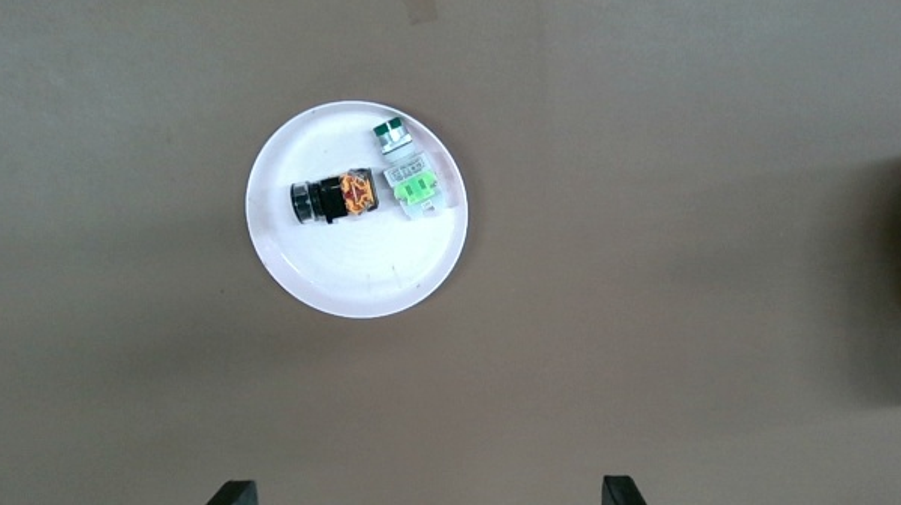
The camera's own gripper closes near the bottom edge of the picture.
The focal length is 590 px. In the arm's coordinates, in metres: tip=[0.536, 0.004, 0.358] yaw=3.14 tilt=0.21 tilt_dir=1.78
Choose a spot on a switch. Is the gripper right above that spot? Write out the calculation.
Switch: pixel (336, 197)
Going straight down, the gripper lands at: (440, 225)
Gap right in the image ≈ -0.083 m
Gap up in the image ≈ 0.031 m
Image right, in the arm's axes = (cos(yaw), sin(yaw)) = (cos(3.14), sin(3.14)) = (-1.000, 0.002)
Image up, in the arm's axes = (-sin(yaw), cos(yaw)) = (-0.002, -1.000)
Move = gap right · image right + gap up · image up = -0.083 · (-1.000, 0.002) + 0.031 · (-0.002, -1.000) = (0.083, -0.031) m
Target = tip + move = (0.536, 0.004) + (0.083, -0.031) = (0.619, -0.027) m
Length of the move = √(0.083² + (-0.031)²) = 0.089 m
Lined up (within 0.02 m)? 0.089 ≥ 0.02, so no
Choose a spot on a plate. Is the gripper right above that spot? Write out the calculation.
Plate: pixel (346, 271)
Going straight down, the gripper lands at: (440, 225)
Gap right in the image ≈ -0.084 m
Gap up in the image ≈ -0.038 m
Image right, in the arm's axes = (cos(yaw), sin(yaw)) = (cos(3.14), sin(3.14)) = (-1.000, 0.002)
Image up, in the arm's axes = (-sin(yaw), cos(yaw)) = (-0.002, -1.000)
Move = gap right · image right + gap up · image up = -0.084 · (-1.000, 0.002) + (-0.038) · (-0.002, -1.000) = (0.084, 0.038) m
Target = tip + move = (0.536, 0.004) + (0.084, 0.038) = (0.620, 0.042) m
Length of the move = √(0.084² + 0.038²) = 0.092 m
Lined up (within 0.02 m)? 0.092 ≥ 0.02, so no
